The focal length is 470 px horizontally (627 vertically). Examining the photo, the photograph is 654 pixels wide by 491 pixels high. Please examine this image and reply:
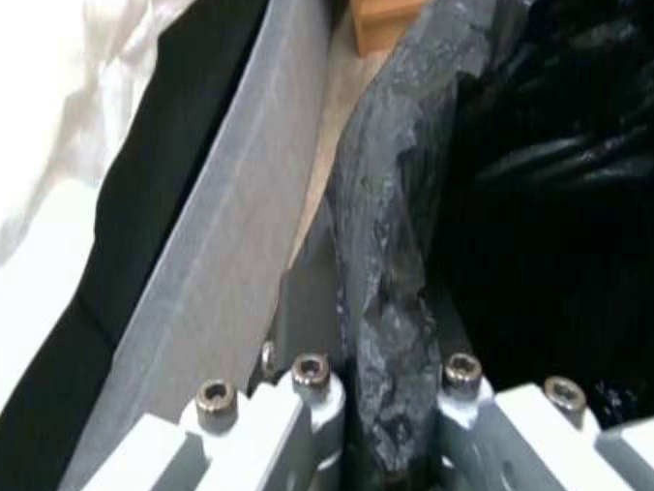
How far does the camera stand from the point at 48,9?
27.3cm

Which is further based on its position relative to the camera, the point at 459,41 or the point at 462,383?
the point at 459,41

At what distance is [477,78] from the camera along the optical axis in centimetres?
11.6

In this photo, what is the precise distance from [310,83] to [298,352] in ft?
2.518

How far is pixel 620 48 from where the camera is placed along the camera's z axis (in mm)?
147

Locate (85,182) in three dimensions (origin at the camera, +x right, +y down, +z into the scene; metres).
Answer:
(-0.162, -0.032, 0.311)

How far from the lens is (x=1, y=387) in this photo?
250 mm

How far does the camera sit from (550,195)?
6.57 inches

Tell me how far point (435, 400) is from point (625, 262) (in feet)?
0.422

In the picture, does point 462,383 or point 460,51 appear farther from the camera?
point 460,51

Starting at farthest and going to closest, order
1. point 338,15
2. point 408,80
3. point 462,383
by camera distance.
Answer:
point 338,15 > point 408,80 > point 462,383

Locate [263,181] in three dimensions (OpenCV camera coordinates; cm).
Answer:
(-8.5, -6.4, 63.7)

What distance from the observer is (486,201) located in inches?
6.50

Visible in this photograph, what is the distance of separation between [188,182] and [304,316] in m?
0.473

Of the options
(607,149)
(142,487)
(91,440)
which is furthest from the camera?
(91,440)

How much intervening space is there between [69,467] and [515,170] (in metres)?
0.383

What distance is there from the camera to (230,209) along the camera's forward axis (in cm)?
55.8

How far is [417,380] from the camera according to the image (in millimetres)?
93

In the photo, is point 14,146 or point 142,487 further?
point 14,146

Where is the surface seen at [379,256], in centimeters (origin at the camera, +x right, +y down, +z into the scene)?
(1.1, 0.2, 9.8)

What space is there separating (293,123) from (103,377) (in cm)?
42.7

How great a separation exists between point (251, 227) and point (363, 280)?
51.6 centimetres

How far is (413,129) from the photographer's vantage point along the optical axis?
0.351ft
